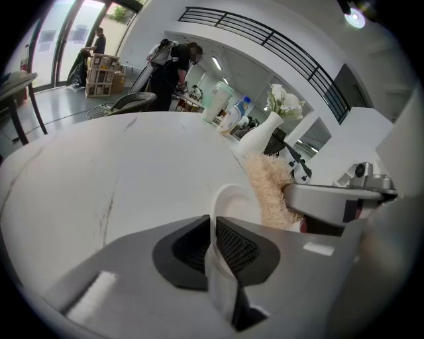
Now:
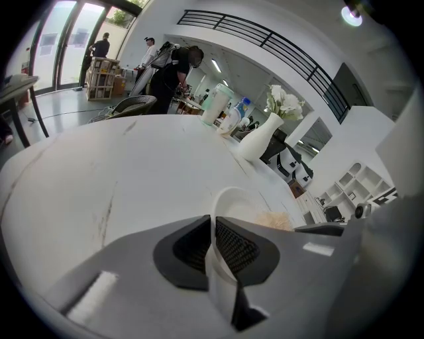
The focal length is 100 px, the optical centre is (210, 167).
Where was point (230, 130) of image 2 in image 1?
[230, 128]
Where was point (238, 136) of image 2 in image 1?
[237, 134]
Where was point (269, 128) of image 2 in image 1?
[268, 126]
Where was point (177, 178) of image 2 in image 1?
[177, 175]
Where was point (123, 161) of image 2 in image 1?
[123, 158]
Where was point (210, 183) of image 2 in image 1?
[210, 180]
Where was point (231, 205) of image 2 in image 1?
[230, 202]
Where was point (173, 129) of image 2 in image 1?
[173, 126]
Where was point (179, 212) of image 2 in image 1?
[179, 209]
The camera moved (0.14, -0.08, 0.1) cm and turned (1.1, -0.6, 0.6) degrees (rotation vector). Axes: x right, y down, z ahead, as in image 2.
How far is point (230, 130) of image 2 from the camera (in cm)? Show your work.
Match in image 1: (230, 128)
Lens distortion: small
Corrected for the turn = (230, 128) rotated by (-1.1, 0.6, -0.6) degrees = (231, 130)
Parallax in x = 231 - 230 = 1 px, too small to triangulate
Depth ≈ 42.4 cm
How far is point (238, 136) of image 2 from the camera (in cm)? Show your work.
Match in image 1: (237, 134)
Lens distortion: small
Corrected for the turn = (237, 134) rotated by (-1.1, 0.6, -0.6) degrees = (238, 136)
Parallax in x = 238 - 238 = 0 px, too small to triangulate
Depth ≈ 185.6 cm
